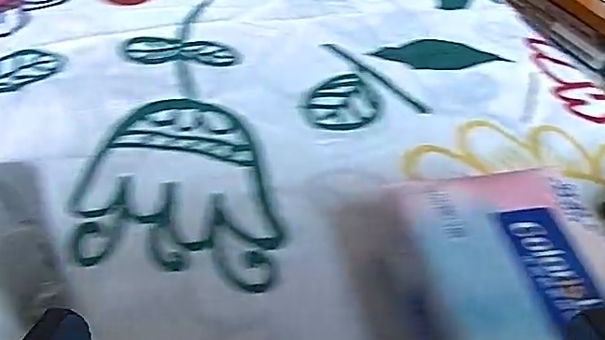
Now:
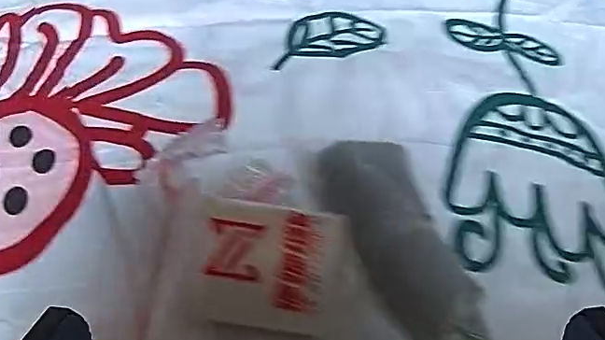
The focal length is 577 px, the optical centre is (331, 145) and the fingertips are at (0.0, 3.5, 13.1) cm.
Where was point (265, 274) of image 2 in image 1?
out of view
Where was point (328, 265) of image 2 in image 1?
out of view
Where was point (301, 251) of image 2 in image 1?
out of view
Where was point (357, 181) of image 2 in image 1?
out of view
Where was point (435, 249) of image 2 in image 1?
[24, 250]
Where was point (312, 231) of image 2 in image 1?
out of view
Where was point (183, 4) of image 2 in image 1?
out of view
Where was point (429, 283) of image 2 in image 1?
[15, 279]
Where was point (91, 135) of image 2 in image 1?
out of view
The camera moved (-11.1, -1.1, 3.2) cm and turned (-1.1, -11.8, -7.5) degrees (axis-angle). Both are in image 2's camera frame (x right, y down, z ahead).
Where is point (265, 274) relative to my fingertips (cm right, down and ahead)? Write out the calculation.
In image 1: out of view, so can't triangulate
Depth by eye ≈ 15.4 cm
Right of the camera = (x - centre x) × depth / focal length = (265 - 331) × 15.4 / 577 = -1.8 cm
Down from the camera = (y - centre y) × depth / focal length = (274 - 145) × 15.4 / 577 = 3.4 cm
From the fingertips = (right, down, depth) - fingertips = (-1.8, 3.4, 15.4) - (0.0, 3.5, 13.1) = (-1.8, -0.1, 2.3) cm
Between the fingers? no
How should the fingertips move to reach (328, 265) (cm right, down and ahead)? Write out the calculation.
In image 1: out of view, so can't triangulate
Depth by eye ≈ 15.9 cm
Right of the camera = (x - centre x) × depth / focal length = (328 - 331) × 15.9 / 577 = -0.1 cm
Down from the camera = (y - centre y) × depth / focal length = (265 - 145) × 15.9 / 577 = 3.3 cm
From the fingertips = (right, down, depth) - fingertips = (-0.1, 3.3, 15.9) - (0.0, 3.5, 13.1) = (-0.1, -0.2, 2.8) cm
Between the fingers? no
